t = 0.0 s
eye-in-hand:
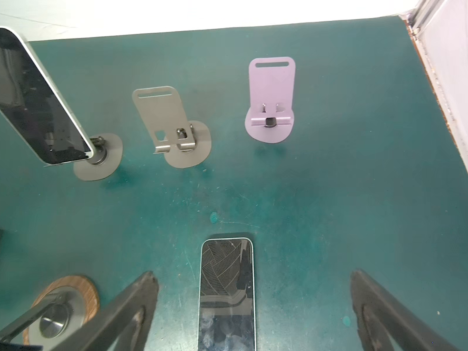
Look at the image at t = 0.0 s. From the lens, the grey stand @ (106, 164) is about 35.4 cm away.
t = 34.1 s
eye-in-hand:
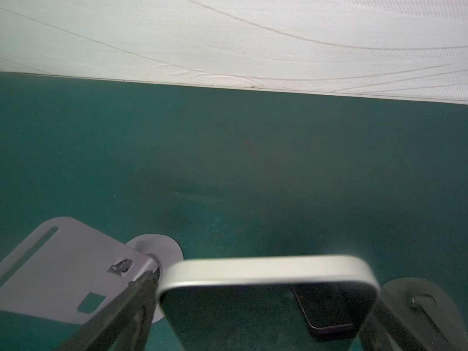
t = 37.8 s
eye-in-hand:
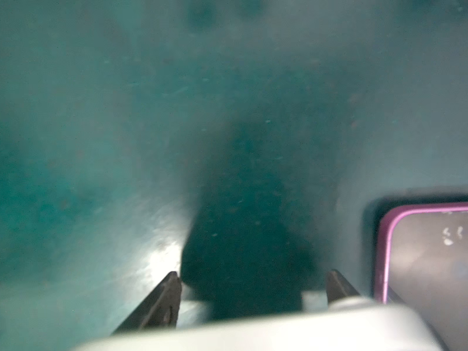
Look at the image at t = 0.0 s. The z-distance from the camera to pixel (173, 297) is 27.4 cm.
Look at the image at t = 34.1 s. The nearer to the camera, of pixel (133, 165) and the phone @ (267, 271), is the phone @ (267, 271).
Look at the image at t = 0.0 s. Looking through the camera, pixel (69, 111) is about 26.5 cm away.
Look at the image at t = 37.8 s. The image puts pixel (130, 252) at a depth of 10.6 cm.
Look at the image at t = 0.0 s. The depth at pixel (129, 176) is 34.1 cm.
